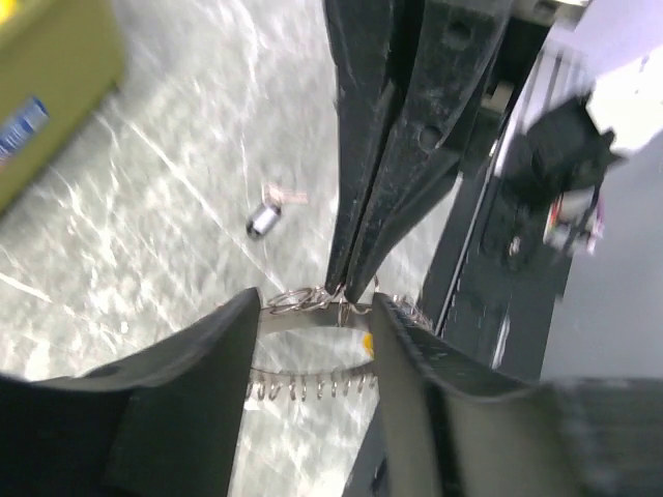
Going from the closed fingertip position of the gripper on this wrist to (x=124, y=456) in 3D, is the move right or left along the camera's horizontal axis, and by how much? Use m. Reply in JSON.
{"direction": "left", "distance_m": 0.024}

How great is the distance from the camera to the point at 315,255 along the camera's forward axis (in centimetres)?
44.9

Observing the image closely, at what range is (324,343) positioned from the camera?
1.361 feet

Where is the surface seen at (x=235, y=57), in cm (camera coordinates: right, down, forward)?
(-12.6, -25.9, 53.9)

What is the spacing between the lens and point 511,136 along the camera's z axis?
1.827 ft

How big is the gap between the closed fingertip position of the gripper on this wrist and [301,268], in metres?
0.293

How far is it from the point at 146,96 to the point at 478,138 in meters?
0.458

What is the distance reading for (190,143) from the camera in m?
0.479

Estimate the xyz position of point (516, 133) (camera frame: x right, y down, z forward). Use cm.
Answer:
(25.8, -16.4, 55.8)

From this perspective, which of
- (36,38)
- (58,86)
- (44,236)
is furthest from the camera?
(44,236)

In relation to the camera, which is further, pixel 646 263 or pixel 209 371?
pixel 646 263

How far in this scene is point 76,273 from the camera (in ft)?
1.323

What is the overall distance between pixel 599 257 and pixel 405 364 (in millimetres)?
524

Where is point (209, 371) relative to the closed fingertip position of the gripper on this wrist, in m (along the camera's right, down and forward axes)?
(-0.020, 0.008, -0.062)

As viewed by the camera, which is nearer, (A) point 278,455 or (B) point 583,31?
(A) point 278,455

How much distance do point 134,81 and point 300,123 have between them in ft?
0.699

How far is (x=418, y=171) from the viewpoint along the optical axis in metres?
0.142

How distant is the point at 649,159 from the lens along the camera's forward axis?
0.579 metres

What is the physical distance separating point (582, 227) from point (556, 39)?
317mm

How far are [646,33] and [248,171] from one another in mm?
583

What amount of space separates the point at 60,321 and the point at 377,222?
36.8cm

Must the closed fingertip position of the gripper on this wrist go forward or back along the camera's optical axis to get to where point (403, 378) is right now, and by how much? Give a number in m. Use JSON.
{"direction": "back", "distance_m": 0.073}

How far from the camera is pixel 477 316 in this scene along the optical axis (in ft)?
1.471

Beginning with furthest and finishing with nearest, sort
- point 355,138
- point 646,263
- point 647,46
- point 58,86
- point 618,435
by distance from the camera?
point 647,46
point 646,263
point 58,86
point 355,138
point 618,435

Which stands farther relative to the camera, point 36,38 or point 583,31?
point 583,31

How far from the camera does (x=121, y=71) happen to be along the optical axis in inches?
18.50

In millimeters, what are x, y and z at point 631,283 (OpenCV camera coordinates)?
(371, 40, 494)
